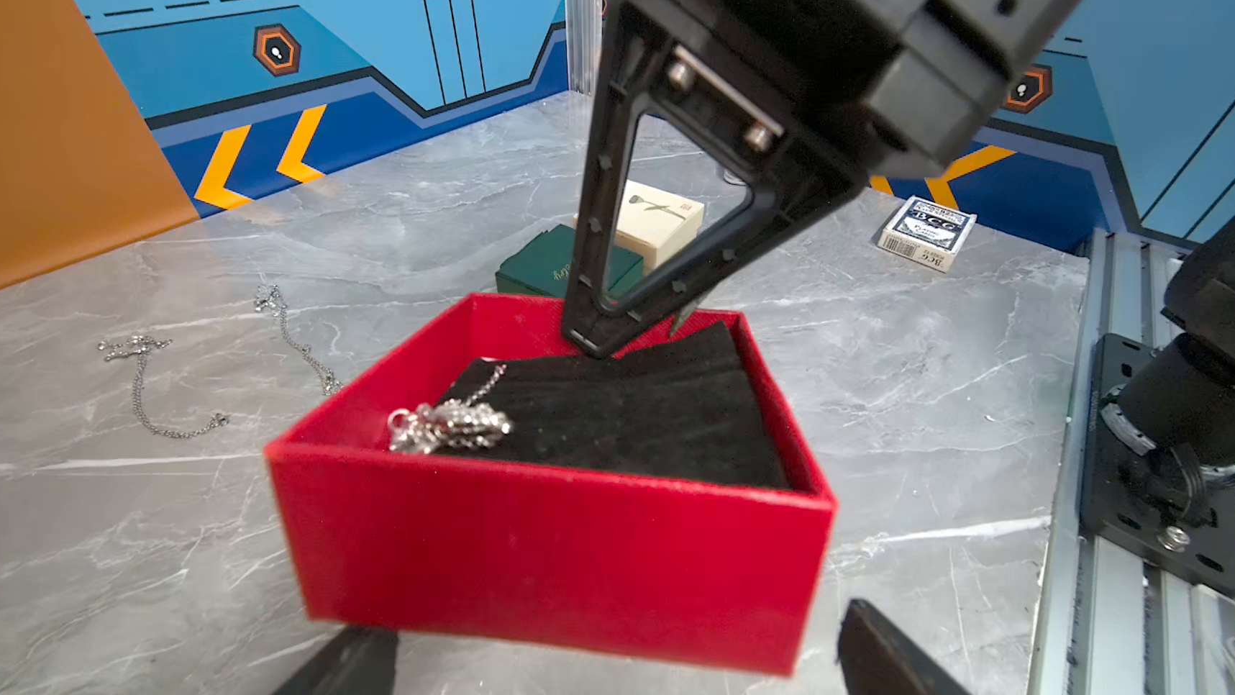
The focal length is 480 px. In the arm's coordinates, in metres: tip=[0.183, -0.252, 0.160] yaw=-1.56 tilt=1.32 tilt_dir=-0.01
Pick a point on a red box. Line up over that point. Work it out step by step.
Red box: at (643, 566)
Going straight down, the gripper lands at: (621, 626)
Offset right in the picture ≈ 0.001 m
Offset up in the picture ≈ -0.005 m (measured parallel to the ground, though from here the point appears above the landing spot)
Picture right, in the arm's axes = (cos(yaw), sin(yaw)) = (cos(-1.56), sin(-1.56)) = (0.011, -1.000)
Picture up, in the arm's axes = (-sin(yaw), cos(yaw)) = (1.000, 0.011)
Move = offset right · picture right + offset up · picture up = 0.001 · (0.011, -1.000) + (-0.005) · (1.000, 0.011) = (-0.005, -0.001) m
New position = tip + move = (0.183, -0.252) + (-0.005, -0.001) = (0.178, -0.253) m
Distance to move = √((-0.005)² + (-0.001)²) = 0.005 m
Lined up already (within 0.02 m)? 0.005 < 0.02, so yes
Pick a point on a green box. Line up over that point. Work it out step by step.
Green box: at (532, 273)
Going straight down, the gripper lands at: (621, 626)
Offset right in the picture ≈ -0.062 m
Offset up in the picture ≈ 0.280 m
Picture right, in the arm's axes = (cos(yaw), sin(yaw)) = (cos(-1.56), sin(-1.56)) = (0.011, -1.000)
Picture up, in the arm's axes = (-sin(yaw), cos(yaw)) = (1.000, 0.011)
Move = offset right · picture right + offset up · picture up = -0.062 · (0.011, -1.000) + 0.280 · (1.000, 0.011) = (0.279, 0.065) m
New position = tip + move = (0.183, -0.252) + (0.279, 0.065) = (0.462, -0.187) m
Distance to move = √(0.279² + 0.065²) = 0.286 m
Lined up already (within 0.02 m)? 0.286 ≥ 0.02, so no
